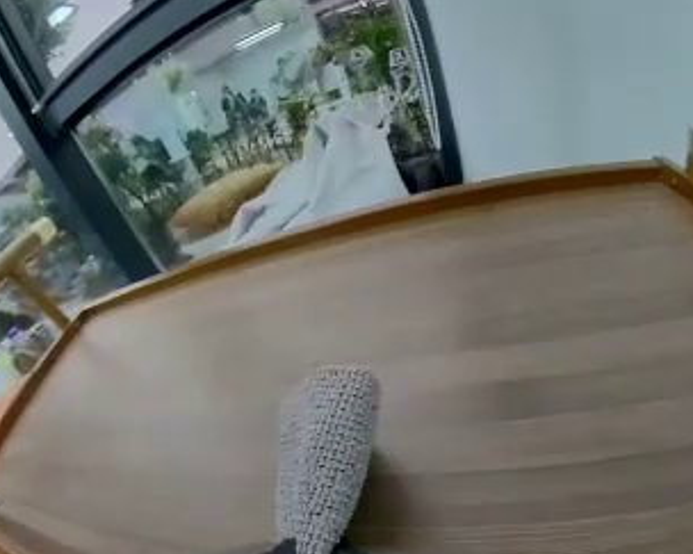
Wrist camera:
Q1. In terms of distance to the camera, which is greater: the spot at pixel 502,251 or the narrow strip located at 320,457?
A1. spot at pixel 502,251

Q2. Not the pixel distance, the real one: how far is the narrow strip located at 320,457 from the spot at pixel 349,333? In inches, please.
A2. 3.9

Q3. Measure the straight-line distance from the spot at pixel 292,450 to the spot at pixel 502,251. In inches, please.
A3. 6.8

